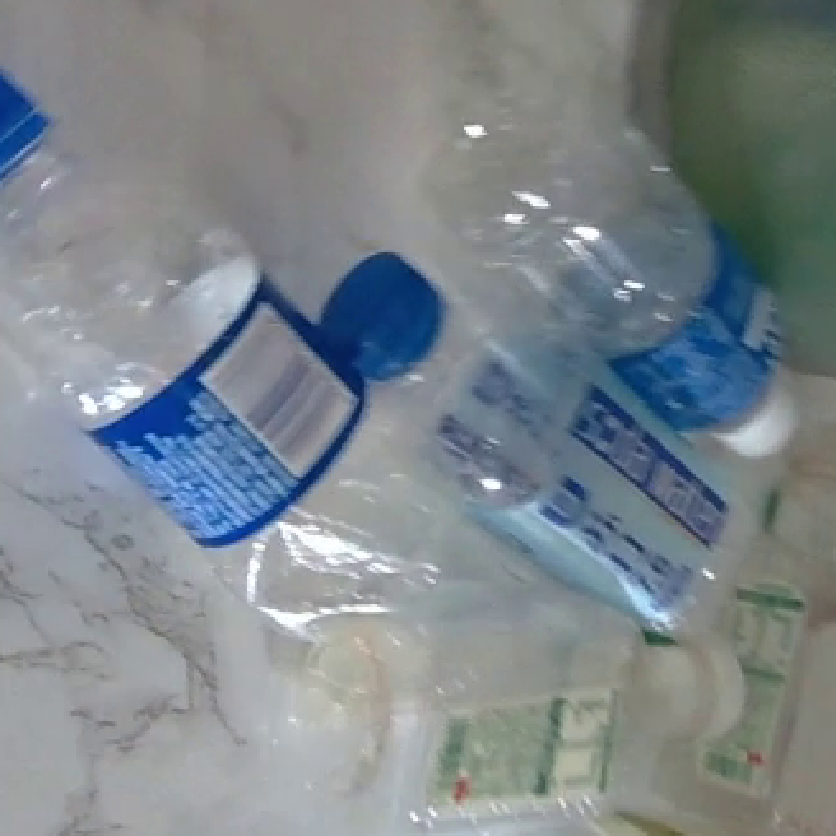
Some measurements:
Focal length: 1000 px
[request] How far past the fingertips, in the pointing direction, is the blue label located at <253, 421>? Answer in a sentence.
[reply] The approach depth from the fingertips to the blue label located at <253, 421> is about 10 centimeters.
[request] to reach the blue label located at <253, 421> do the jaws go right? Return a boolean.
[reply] False
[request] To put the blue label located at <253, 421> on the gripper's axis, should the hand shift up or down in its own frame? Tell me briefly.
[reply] Move down.
